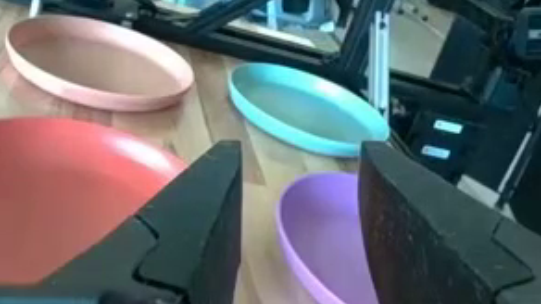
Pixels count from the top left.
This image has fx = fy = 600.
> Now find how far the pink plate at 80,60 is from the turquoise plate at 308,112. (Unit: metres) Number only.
0.261
